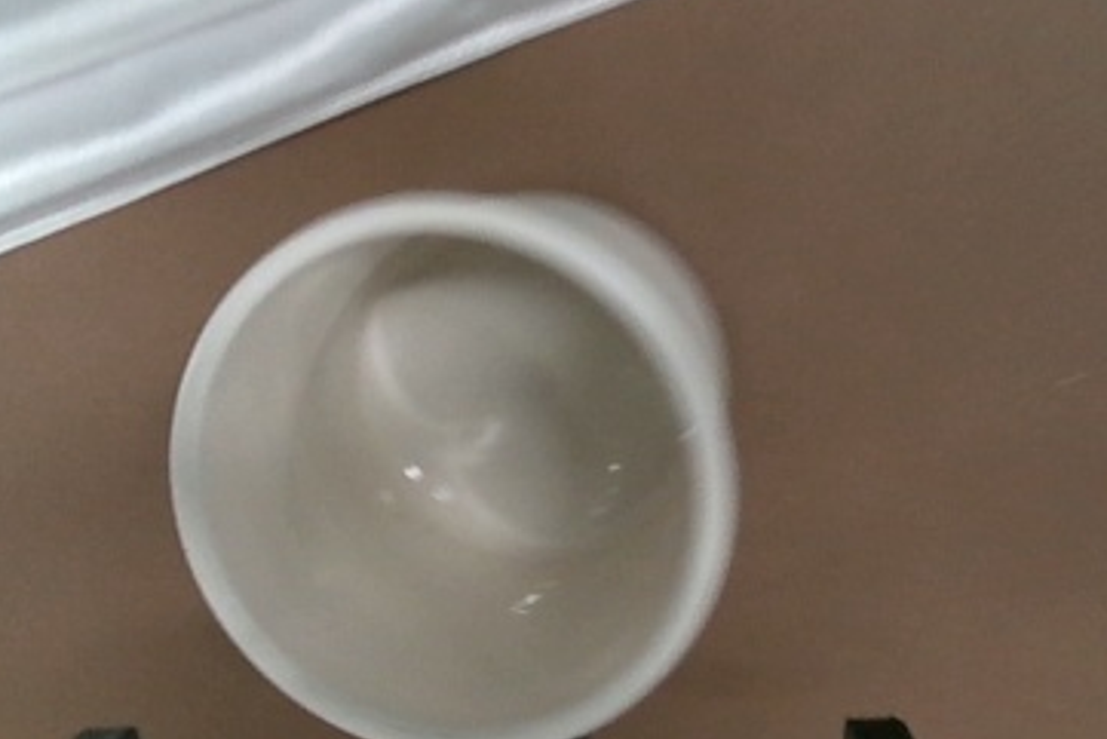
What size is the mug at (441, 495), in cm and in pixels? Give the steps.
Actual size ≈ 12.5 cm
Opposite edges: (300, 707), (624, 222)
Size in pixels = √((624 - 300)² + (707 - 222)²) = 583 px
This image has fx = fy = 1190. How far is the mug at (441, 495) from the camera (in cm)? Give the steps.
Distance = focal length · actual size / size in pixels = 1190 · 12.5 / 583 = 25.5 cm
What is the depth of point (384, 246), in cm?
26.9
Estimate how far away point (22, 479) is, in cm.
29.8
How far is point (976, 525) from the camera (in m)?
0.268
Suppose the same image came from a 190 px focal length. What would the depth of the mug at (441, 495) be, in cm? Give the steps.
Distance = focal length · actual size / size in pixels = 190 · 12.5 / 583 = 4.1 cm
